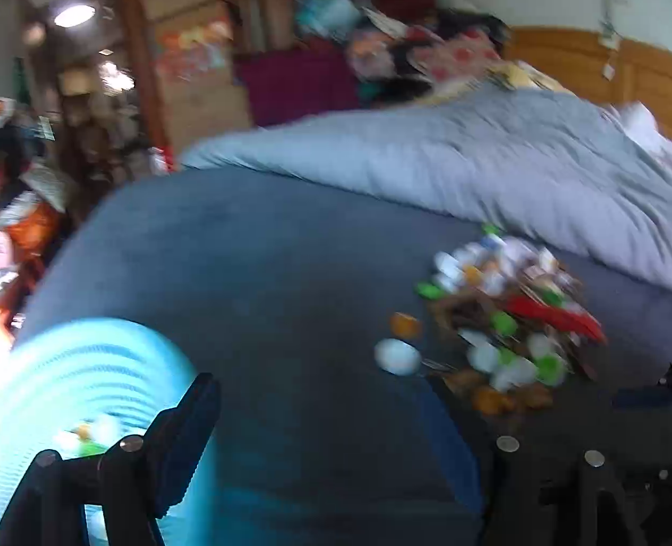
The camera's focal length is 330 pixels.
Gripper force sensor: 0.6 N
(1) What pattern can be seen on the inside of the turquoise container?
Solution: It has curved rows of ridges or small slots running around its inside.
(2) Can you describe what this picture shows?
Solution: Black gripper fingers reach over a dark blue bed with a pile of small mixed items, a turquoise basket at the left, and a pale grey quilt and heaped fabrics at the back of a cluttered room.
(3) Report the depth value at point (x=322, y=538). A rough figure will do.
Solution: Approximately 198 millimeters
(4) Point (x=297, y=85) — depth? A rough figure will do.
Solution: Approximately 1446 millimeters
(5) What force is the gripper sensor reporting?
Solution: 0.6 N
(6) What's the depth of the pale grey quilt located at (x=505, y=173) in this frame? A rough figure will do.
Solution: Approximately 535 millimeters
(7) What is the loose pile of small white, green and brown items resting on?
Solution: The dark blue bed surface
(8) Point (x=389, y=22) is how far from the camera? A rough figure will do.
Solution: Approximately 1431 millimeters
